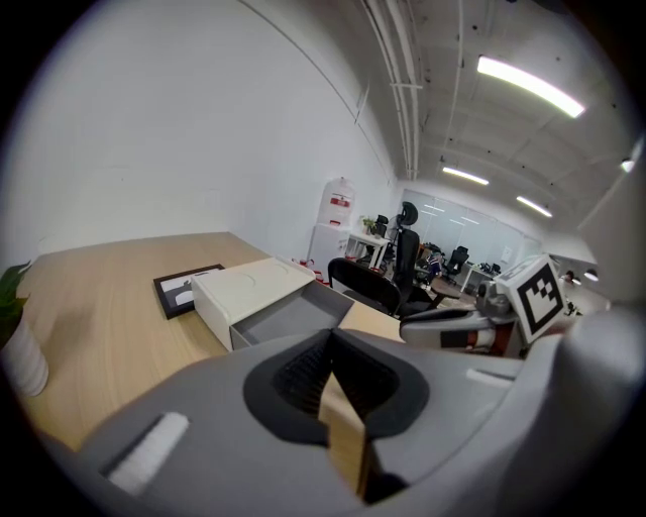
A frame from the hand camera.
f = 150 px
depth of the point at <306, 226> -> 1.40 meters
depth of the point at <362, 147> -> 1.76 meters
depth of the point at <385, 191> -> 3.25 meters
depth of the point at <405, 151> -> 2.59 meters
